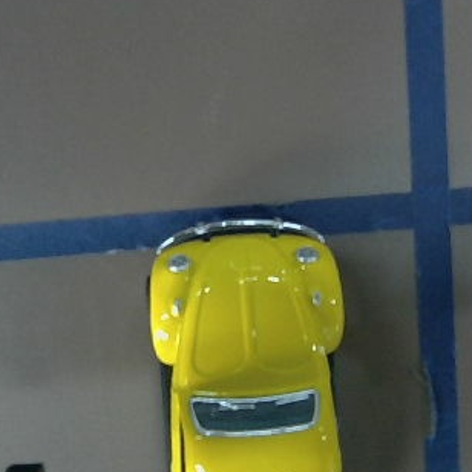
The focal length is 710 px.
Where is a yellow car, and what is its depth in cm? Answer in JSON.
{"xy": [252, 439], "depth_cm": 16.2}
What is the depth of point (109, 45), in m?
0.18
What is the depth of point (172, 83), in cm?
18.6
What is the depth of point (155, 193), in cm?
19.0
